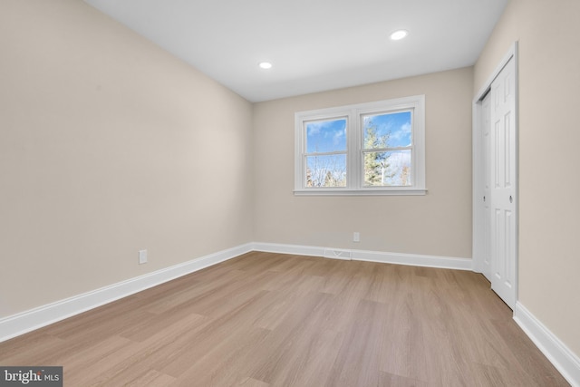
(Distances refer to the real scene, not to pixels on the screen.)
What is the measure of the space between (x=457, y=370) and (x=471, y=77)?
3.40 m

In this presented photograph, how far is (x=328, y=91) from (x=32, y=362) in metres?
4.24

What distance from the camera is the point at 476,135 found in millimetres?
3145

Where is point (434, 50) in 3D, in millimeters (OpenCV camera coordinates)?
(1643, -1627, 2898)

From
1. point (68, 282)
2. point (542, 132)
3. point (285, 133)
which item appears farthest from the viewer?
point (285, 133)

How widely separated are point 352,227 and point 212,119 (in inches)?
102

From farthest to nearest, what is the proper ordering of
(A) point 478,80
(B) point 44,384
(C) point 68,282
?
(A) point 478,80 > (C) point 68,282 > (B) point 44,384

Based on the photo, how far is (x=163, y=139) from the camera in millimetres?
2873

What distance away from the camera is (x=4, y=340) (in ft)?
5.49

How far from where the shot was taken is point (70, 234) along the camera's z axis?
6.73 feet

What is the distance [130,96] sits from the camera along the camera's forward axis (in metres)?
2.53

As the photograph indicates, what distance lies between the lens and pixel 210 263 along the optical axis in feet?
11.6

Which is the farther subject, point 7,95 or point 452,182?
point 452,182

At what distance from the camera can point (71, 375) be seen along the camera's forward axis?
136 cm

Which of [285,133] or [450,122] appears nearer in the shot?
[450,122]

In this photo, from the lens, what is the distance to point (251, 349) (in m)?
1.61

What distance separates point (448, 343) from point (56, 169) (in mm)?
3082

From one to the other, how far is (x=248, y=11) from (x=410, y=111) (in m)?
2.52

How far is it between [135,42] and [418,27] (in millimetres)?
2820

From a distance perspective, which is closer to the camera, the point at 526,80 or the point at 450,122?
the point at 526,80

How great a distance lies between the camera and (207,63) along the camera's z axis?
3.22 meters

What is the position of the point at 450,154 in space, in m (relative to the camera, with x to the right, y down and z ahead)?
(2.12, -0.51, 3.36)

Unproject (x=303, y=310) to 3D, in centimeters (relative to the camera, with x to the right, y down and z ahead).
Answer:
(11, 99, 216)
